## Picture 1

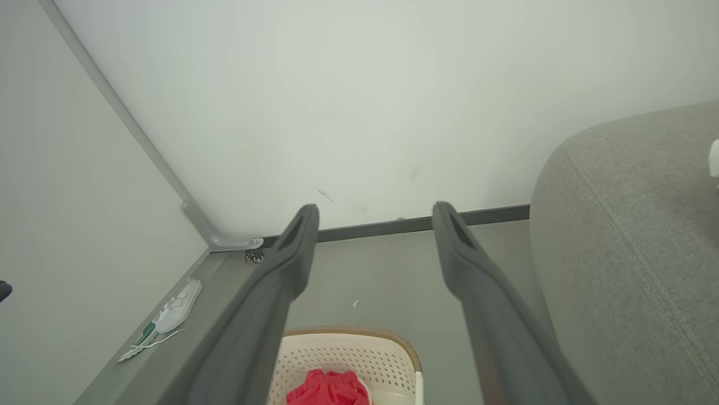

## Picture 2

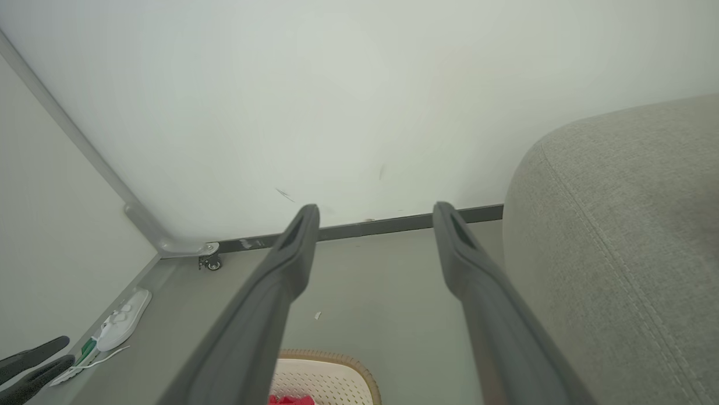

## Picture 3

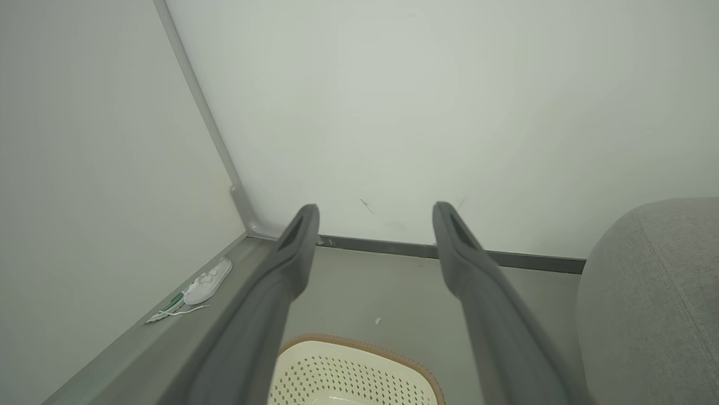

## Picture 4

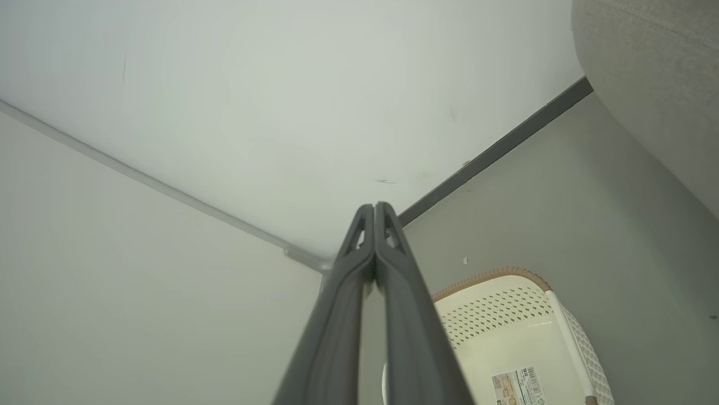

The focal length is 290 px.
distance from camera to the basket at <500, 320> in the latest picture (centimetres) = 48.1
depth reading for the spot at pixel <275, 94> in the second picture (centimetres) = 56.5
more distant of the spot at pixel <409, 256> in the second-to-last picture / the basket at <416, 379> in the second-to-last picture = spot at pixel <409, 256> in the second-to-last picture
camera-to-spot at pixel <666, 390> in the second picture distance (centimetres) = 14.4
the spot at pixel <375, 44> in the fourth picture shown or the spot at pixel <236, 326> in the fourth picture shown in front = spot at pixel <375, 44> in the fourth picture shown
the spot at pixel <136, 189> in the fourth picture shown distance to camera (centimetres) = 81.6
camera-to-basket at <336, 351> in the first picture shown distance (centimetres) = 48.7
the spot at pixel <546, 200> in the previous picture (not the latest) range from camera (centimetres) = 59.7
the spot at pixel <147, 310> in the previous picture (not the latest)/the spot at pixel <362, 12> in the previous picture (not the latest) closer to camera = spot at pixel <362, 12> in the previous picture (not the latest)
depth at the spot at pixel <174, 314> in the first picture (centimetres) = 80.5
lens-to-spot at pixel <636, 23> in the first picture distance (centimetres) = 43.4
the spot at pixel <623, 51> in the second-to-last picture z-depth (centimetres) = 42.4
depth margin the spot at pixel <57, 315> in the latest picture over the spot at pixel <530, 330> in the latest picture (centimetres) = 11.8
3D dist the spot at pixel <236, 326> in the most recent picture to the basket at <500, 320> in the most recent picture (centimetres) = 66.5
